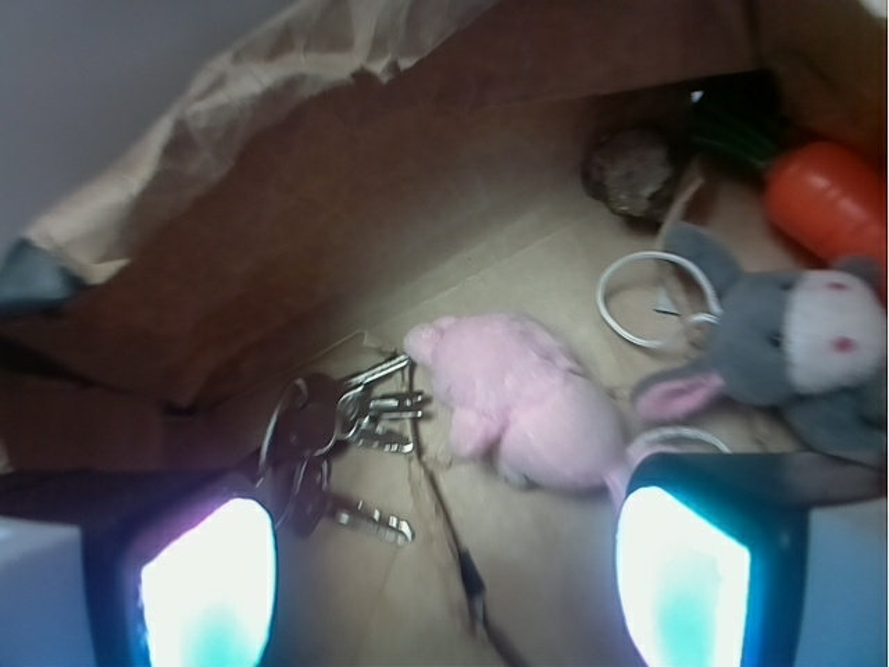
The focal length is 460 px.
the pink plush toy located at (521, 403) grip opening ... 4 cm
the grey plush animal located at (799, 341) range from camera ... 10 cm
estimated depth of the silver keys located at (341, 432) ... 17 cm
